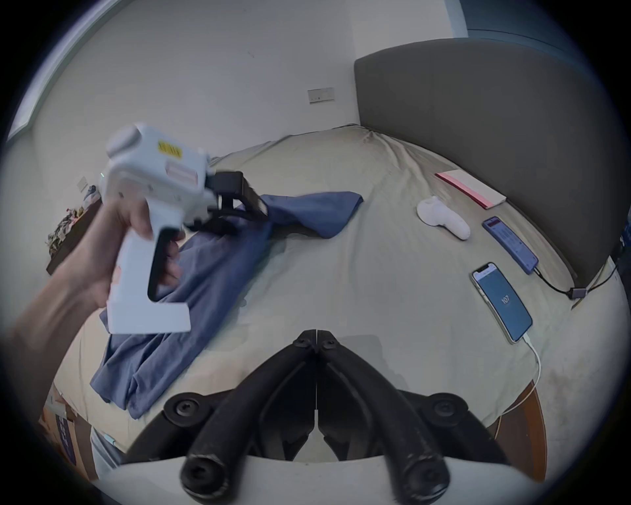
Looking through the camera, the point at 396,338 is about 0.211 m away.
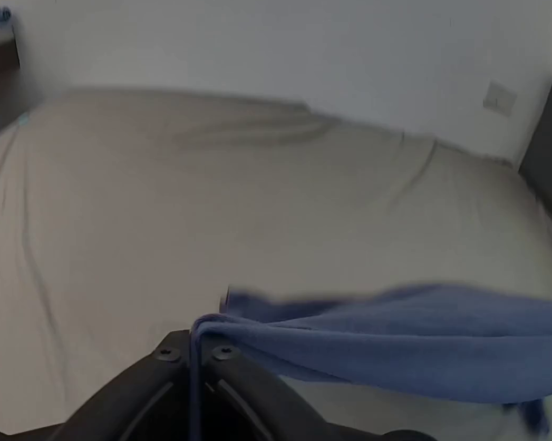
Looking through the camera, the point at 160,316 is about 0.334 m away.
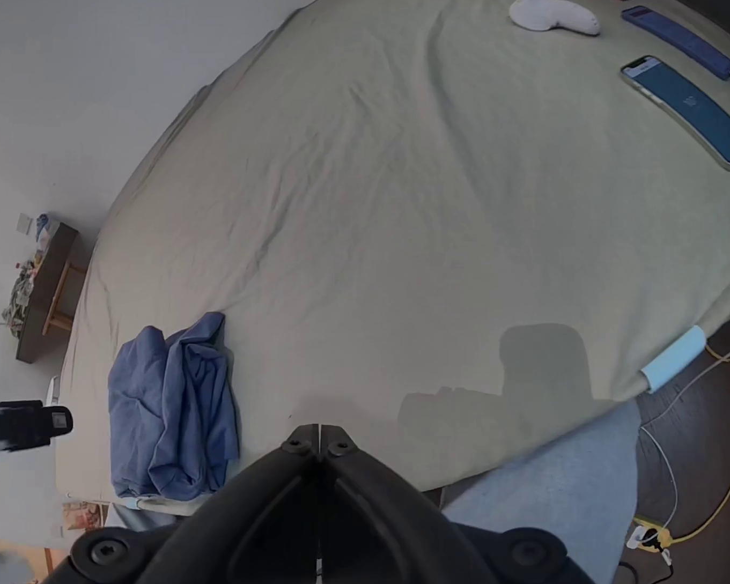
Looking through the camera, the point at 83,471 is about 0.402 m away.
